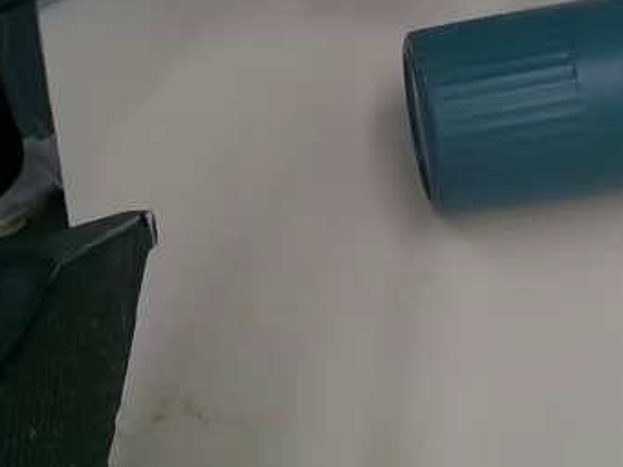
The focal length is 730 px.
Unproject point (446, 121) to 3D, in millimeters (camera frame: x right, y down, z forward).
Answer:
(41, -34, 217)

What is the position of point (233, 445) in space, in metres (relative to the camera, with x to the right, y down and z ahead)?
(-0.025, 0.070, 0.249)

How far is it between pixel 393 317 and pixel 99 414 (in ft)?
0.585

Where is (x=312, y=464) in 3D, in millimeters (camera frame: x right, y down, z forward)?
(1, 74, 242)

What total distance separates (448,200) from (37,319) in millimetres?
179

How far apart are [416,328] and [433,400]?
0.025m

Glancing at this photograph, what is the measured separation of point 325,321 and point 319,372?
0.018m

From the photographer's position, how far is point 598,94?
0.210m

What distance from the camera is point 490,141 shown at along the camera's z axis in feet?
0.711

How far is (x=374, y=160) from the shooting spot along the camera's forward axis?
0.932ft

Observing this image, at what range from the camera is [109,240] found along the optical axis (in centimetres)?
8.8

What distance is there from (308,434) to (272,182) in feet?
0.320

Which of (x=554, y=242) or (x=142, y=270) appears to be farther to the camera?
(x=554, y=242)

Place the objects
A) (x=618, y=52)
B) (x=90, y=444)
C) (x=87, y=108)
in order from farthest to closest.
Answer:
(x=87, y=108) > (x=618, y=52) > (x=90, y=444)

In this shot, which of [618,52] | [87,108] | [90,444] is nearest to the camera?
[90,444]

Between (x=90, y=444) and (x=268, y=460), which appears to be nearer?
(x=90, y=444)

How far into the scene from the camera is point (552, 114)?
0.213 metres

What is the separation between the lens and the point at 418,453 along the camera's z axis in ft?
0.773

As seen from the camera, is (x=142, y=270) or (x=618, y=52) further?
(x=618, y=52)

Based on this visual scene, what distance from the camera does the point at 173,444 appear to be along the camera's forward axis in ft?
0.832

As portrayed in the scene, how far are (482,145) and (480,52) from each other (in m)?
0.030

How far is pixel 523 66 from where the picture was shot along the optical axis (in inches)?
8.43

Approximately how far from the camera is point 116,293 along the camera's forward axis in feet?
0.295
